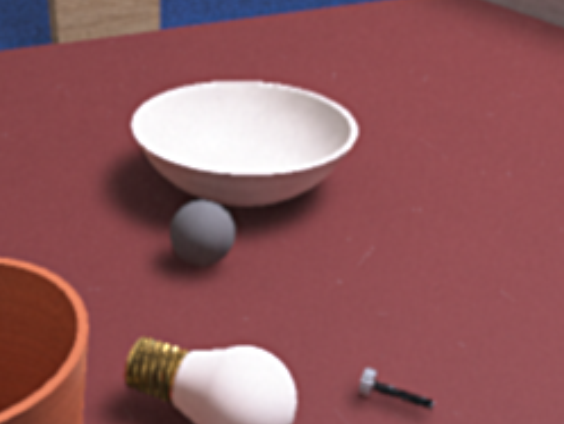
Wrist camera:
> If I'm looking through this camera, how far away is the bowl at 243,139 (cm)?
About 60.1 cm
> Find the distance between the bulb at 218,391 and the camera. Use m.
About 0.316 m
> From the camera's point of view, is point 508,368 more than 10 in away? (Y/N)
Y
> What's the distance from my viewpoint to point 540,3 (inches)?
About 37.9 in
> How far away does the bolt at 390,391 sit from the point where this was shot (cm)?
About 37.1 cm
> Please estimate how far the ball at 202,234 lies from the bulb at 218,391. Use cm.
About 14.0 cm
